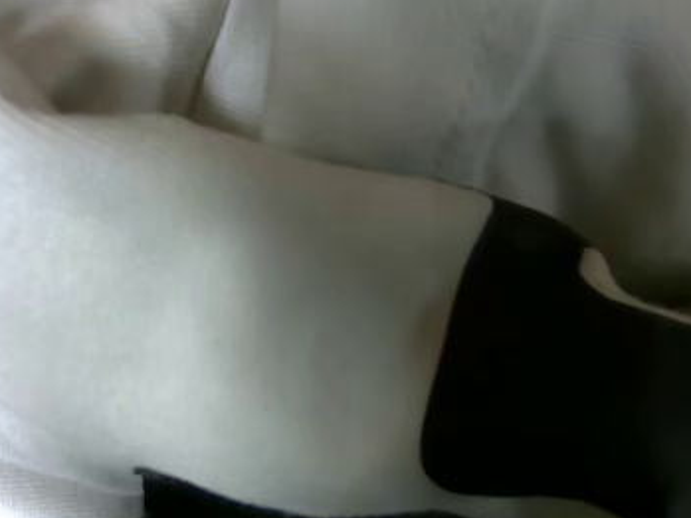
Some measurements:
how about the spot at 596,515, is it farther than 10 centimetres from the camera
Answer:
No
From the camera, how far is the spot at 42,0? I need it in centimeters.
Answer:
6.8 centimetres
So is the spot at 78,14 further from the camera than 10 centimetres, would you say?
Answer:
No
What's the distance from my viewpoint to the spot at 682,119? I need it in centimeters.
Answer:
7.1 centimetres
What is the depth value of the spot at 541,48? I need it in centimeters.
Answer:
6.4 centimetres
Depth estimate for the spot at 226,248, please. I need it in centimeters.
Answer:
5.2 centimetres
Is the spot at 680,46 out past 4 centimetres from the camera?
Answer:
Yes
